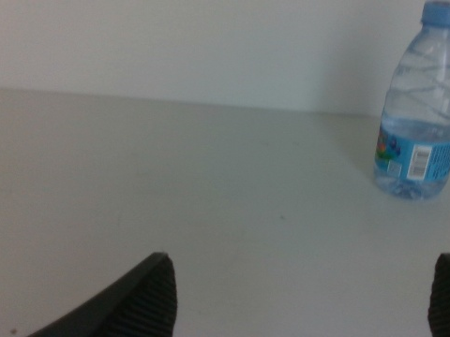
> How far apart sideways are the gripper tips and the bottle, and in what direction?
About 10.3 centimetres right.
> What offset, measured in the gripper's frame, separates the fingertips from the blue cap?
That's 10.7 centimetres right, 6.9 centimetres up and 22.1 centimetres forward.
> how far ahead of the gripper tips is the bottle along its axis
22.6 centimetres.
